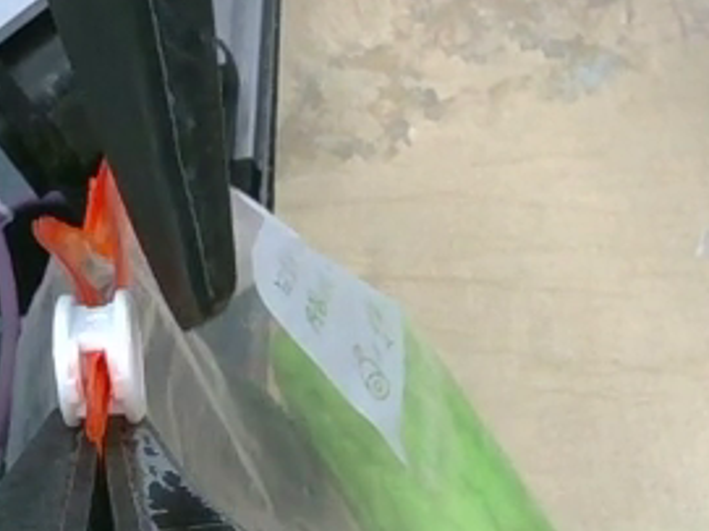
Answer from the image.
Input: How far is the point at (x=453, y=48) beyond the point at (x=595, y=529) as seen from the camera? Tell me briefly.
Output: Around 16.8 centimeters deeper.
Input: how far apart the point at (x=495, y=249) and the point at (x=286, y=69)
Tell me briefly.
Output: Best guess: 17.8 centimeters.
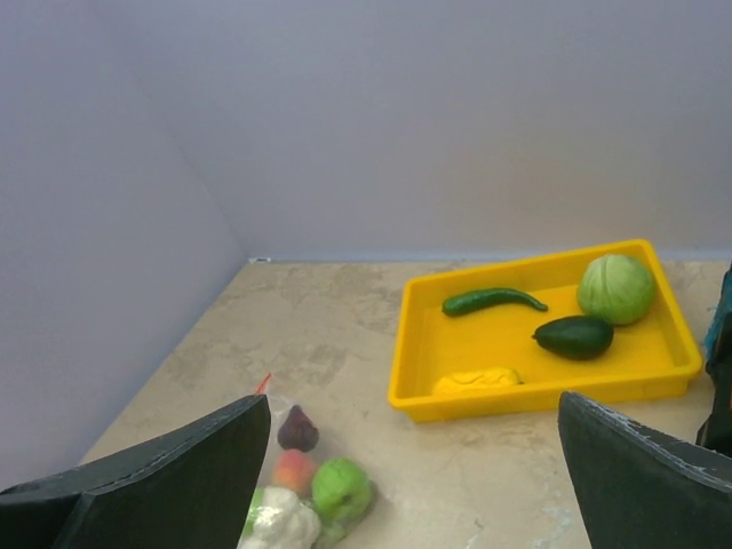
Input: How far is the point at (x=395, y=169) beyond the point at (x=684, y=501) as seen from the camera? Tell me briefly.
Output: Around 77.9 centimeters deeper.
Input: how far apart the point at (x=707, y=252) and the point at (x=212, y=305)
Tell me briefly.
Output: Best guess: 92.6 centimeters.
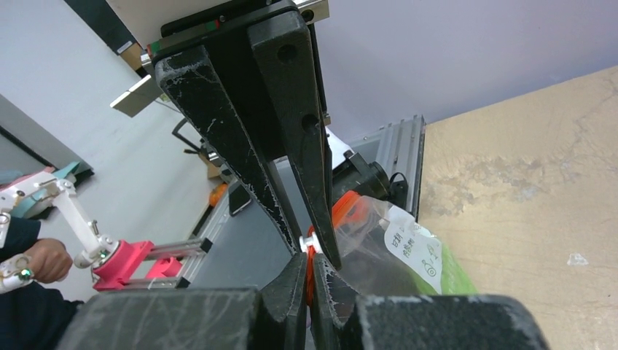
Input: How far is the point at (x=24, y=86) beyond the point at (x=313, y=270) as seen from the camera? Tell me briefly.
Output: Around 186.4 centimeters deeper.
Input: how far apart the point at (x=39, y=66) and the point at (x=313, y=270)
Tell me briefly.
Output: Best guess: 276.5 centimeters.
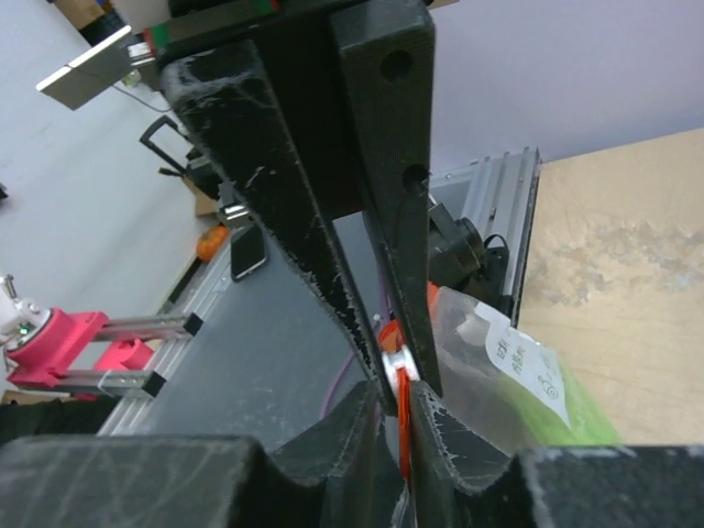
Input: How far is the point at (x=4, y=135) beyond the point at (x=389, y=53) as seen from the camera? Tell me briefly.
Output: Around 213.3 centimeters deeper.
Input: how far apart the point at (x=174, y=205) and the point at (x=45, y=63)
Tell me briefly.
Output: Best guess: 89.3 centimeters.
